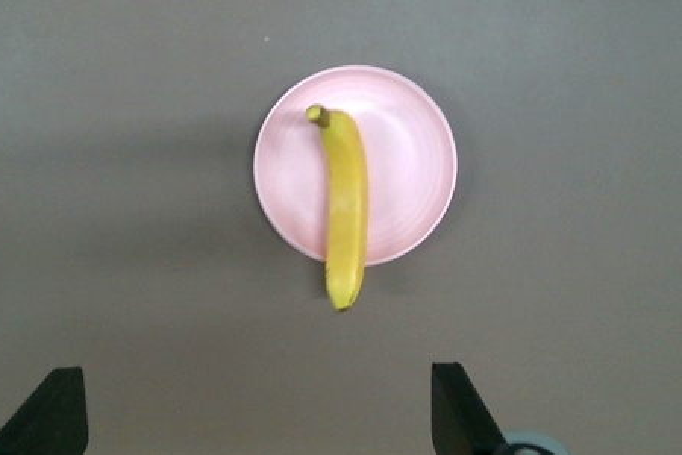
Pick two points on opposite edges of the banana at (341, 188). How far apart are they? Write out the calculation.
True size ≈ 17.7 cm
Edges: (333, 109), (354, 299)
Apparent size = √((354 − 333)² + (299 − 109)²) = 191 px
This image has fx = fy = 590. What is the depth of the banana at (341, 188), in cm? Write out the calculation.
Distance = focal length × true size / apparent size = 590 × 17.7 / 191 = 54.7 cm
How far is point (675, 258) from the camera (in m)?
0.578
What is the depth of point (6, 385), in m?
0.659
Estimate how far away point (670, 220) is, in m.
0.574
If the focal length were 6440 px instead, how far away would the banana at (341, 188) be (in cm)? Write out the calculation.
Distance = focal length × true size / apparent size = 6440 × 17.7 / 191 = 596.8 cm
